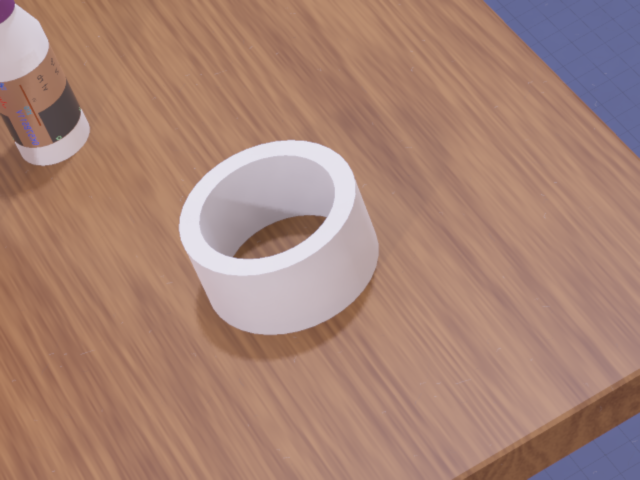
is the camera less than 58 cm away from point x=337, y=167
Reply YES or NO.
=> NO.
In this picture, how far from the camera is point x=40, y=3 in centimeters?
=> 148 cm.
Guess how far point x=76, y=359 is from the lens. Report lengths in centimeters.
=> 125 cm.
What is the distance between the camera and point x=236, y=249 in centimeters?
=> 127 cm.
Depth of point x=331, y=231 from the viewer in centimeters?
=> 119 cm.
